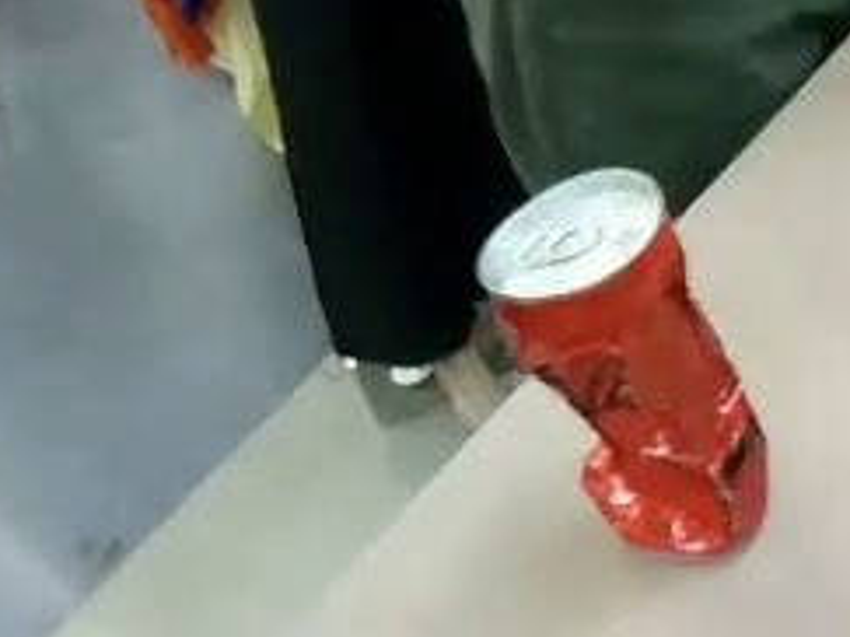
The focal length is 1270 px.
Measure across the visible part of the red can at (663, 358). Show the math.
True size ≈ 4.8 cm
Endpoints: (566, 402), (716, 335)
Apparent size = √((716 - 566)² + (402 - 335)²) = 164 px
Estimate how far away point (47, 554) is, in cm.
175.1
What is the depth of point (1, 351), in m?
2.179
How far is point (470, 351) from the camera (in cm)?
159.2
